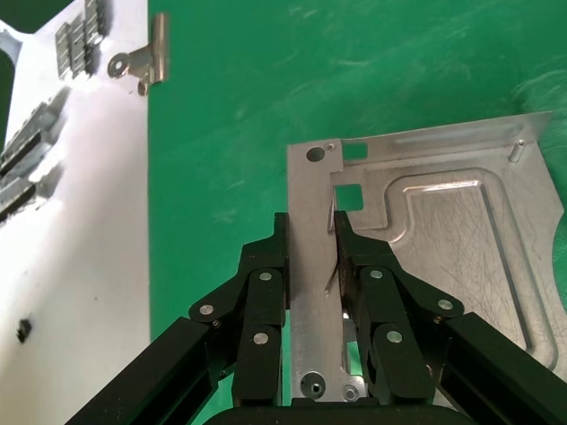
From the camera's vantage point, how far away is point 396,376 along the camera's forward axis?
8.4cm

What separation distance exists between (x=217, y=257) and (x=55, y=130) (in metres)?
0.493

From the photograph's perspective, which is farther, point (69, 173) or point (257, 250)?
point (69, 173)

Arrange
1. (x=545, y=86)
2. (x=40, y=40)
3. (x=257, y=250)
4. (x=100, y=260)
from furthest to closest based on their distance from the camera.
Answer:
(x=40, y=40) → (x=100, y=260) → (x=545, y=86) → (x=257, y=250)

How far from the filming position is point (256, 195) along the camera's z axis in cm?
25.7

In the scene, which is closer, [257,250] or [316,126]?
[257,250]

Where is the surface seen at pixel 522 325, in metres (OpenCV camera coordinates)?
(0.104, 0.049, 0.167)

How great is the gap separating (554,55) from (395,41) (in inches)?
3.41

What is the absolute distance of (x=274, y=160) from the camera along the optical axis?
0.258 meters

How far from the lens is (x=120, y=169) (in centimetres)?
50.8

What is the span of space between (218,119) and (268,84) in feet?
0.148

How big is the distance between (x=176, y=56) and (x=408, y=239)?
0.250 m

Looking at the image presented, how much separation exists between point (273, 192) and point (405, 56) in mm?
116

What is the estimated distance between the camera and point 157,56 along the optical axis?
1.085 ft

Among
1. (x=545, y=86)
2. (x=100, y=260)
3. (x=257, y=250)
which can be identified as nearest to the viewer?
(x=257, y=250)

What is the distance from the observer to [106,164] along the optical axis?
1.720 ft

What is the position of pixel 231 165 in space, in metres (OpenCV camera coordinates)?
(-0.036, -0.033, 0.272)

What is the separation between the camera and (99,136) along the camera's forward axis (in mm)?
546

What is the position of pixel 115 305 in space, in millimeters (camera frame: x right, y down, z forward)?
(-202, 112, 466)

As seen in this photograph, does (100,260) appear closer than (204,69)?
No

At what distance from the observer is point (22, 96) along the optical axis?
69.3 centimetres

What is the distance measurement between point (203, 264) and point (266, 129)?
3.98 inches

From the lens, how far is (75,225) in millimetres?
530
